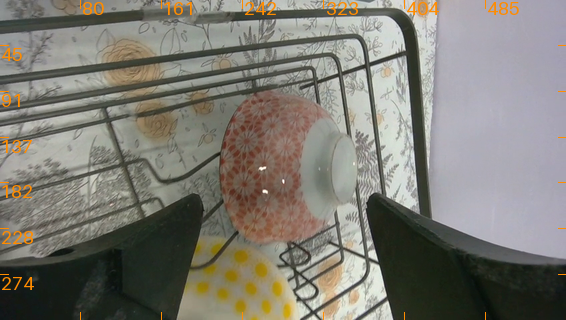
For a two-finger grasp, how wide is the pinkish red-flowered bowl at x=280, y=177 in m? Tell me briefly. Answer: 0.092 m wide.
